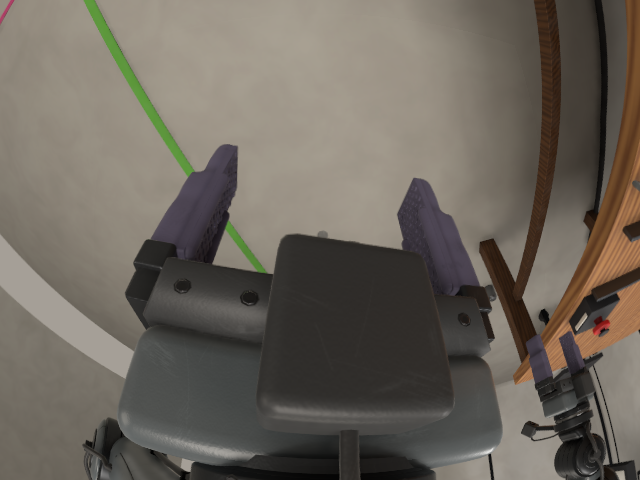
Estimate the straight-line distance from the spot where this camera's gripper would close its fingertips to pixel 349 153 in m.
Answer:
1.047

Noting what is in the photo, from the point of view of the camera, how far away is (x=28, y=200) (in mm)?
1283

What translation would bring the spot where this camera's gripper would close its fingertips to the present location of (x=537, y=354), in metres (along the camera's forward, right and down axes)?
(0.173, 0.330, 0.207)

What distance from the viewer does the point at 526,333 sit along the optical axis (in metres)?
1.023

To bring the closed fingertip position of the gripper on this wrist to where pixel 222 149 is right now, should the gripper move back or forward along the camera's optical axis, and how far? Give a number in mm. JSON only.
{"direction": "back", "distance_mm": 22}

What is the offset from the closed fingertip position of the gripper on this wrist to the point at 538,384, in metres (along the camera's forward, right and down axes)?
(0.151, 0.326, 0.249)

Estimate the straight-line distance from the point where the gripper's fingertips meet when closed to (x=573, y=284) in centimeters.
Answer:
73.4

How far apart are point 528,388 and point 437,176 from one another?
450.8cm

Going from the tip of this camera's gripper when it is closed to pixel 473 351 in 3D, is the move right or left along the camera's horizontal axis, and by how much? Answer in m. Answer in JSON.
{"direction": "right", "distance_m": 0.041}

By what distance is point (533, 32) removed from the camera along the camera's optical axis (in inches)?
27.09

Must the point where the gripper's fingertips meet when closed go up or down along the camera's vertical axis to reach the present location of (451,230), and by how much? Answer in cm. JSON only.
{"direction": "down", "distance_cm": 2.8}

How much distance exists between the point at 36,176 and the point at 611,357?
6439 millimetres

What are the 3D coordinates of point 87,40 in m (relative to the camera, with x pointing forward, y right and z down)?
(0.714, -0.973, -0.835)

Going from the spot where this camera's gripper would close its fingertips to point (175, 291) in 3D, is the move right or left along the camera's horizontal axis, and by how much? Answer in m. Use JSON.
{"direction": "left", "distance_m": 0.038}

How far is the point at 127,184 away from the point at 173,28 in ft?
2.713

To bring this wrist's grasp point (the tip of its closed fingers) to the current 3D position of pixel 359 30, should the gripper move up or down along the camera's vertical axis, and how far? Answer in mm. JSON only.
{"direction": "up", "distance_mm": 682}

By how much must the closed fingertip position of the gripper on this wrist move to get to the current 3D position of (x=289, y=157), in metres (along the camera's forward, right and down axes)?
(1.008, -0.129, -0.311)

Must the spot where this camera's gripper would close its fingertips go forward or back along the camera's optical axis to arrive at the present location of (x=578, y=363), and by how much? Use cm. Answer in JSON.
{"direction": "forward", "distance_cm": 16.1}

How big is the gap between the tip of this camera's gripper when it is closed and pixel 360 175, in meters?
1.103

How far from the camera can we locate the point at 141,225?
144.1cm
